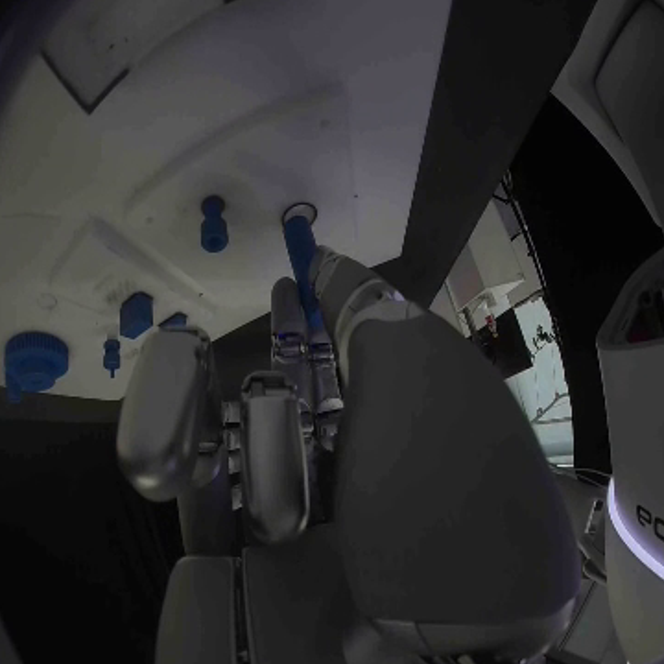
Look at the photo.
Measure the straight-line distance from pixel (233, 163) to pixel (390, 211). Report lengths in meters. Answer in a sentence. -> A string stretched from pixel (233, 163) to pixel (390, 211) would measure 0.120 m.
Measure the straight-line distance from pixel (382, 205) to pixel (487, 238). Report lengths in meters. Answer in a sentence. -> A string stretched from pixel (382, 205) to pixel (487, 238) would measure 1.609 m.
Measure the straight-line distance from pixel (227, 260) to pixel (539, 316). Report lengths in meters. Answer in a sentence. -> A string stretched from pixel (227, 260) to pixel (539, 316) would measure 3.746 m.
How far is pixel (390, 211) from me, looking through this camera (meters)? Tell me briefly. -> The camera's distance to pixel (390, 211) comes out to 0.182 m.
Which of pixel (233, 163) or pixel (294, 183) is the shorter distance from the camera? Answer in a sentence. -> Comparing how far pixel (233, 163) and pixel (294, 183) are from the camera, the nearer is pixel (233, 163).
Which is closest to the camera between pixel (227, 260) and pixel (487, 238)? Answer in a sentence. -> In the depth comparison of pixel (227, 260) and pixel (487, 238), the closer one is pixel (227, 260).
